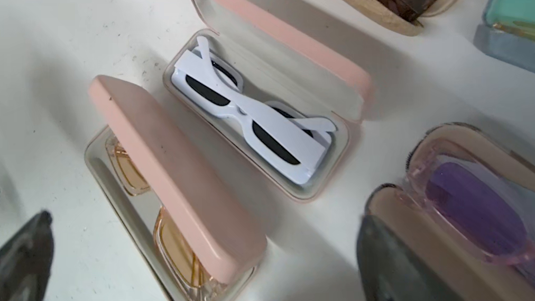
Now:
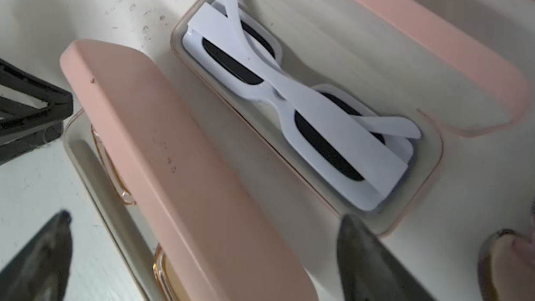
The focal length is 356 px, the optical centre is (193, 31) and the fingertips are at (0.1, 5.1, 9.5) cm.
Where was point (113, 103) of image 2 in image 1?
[128, 117]
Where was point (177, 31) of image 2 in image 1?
[167, 72]
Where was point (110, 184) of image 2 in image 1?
[119, 187]
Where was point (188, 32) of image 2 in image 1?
[175, 71]
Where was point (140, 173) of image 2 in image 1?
[154, 166]
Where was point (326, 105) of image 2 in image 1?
[273, 114]
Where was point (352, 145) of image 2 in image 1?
[291, 140]
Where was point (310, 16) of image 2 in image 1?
[259, 54]
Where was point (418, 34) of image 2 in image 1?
[321, 61]
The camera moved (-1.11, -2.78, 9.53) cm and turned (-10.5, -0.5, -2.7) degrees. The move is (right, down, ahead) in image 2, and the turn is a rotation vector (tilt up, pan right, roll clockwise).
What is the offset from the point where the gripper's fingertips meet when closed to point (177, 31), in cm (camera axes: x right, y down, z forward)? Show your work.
Match in image 1: (167, 72)
Lens distortion: small, but non-square pixels can throw off triangulation
Depth ≈ 25.7 cm
Right of the camera = (x − centre x) × depth ÷ focal length = (177 − 193) × 25.7 ÷ 356 = -1.2 cm
Down from the camera = (y − centre y) × depth ÷ focal length = (31 − 31) × 25.7 ÷ 356 = 0.0 cm
Offset = (right, down, depth) − fingertips = (-1.2, 0.0, 25.7) − (0.1, 5.1, 9.5) = (-1.3, -5.1, 16.2) cm
Between the fingers? no
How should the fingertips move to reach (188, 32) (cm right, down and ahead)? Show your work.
Match in image 1: (175, 71)
Lens distortion: small, but non-square pixels can throw off triangulation
Depth ≈ 25.1 cm
Right of the camera = (x − centre x) × depth ÷ focal length = (188 − 193) × 25.1 ÷ 356 = -0.4 cm
Down from the camera = (y − centre y) × depth ÷ focal length = (32 − 31) × 25.1 ÷ 356 = 0.1 cm
Offset = (right, down, depth) − fingertips = (-0.4, 0.1, 25.1) − (0.1, 5.1, 9.5) = (-0.5, -5.0, 15.6) cm
Between the fingers? no
